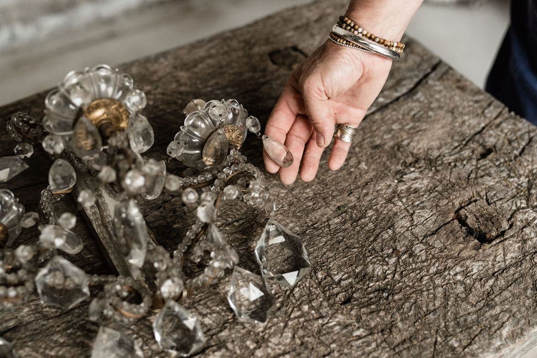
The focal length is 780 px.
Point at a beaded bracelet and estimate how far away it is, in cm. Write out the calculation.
Location: (368, 35)
Opposite edges: (338, 20), (403, 50)
Apparent span = √((403 - 338)² + (50 - 20)²) = 72 px
Physical span ≈ 6.6 cm
Distance from the camera = focal length × physical span / apparent span = 780 × 6.6 / 72 = 71.5 cm
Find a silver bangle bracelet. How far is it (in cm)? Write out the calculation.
Location: (365, 43)
Opposite edges: (332, 28), (398, 58)
Apparent span = √((398 - 332)² + (58 - 28)²) = 72 px
Physical span ≈ 6.7 cm
Distance from the camera = focal length × physical span / apparent span = 780 × 6.7 / 72 = 72.6 cm
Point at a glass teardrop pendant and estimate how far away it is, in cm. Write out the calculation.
Location: (277, 151)
Opposite edges: (262, 136), (290, 164)
Apparent span = √((290 - 262)² + (164 - 136)²) = 40 px
Physical span ≈ 3.7 cm
Distance from the camera = focal length × physical span / apparent span = 780 × 3.7 / 40 = 72.2 cm
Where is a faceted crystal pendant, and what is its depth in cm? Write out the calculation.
Location: (281, 255)
Opposite edges: (267, 223), (294, 283)
Apparent span = √((294 - 267)² + (283 - 223)²) = 66 px
Physical span ≈ 5.7 cm
Distance from the camera = focal length × physical span / apparent span = 780 × 5.7 / 66 = 67.4 cm
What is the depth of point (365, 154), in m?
0.769
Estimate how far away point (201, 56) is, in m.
0.876
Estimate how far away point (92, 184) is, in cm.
68.5
